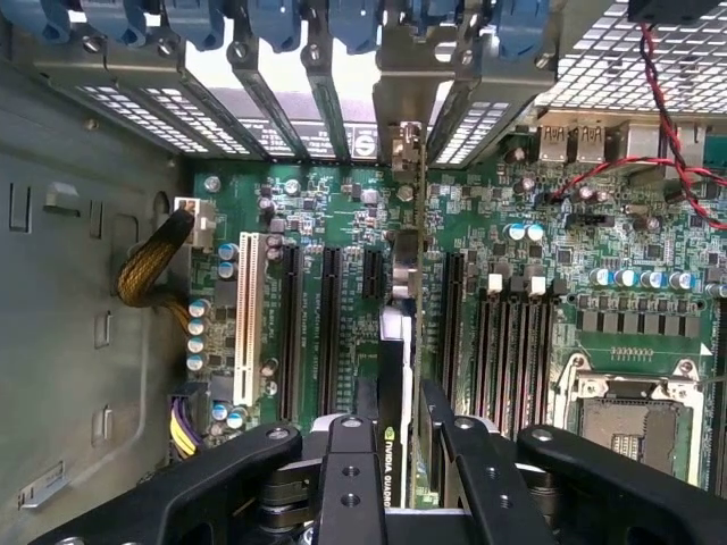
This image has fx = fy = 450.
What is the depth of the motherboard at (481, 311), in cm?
23.4
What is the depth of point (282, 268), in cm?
23.2
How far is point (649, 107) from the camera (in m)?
0.187
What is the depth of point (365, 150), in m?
0.207
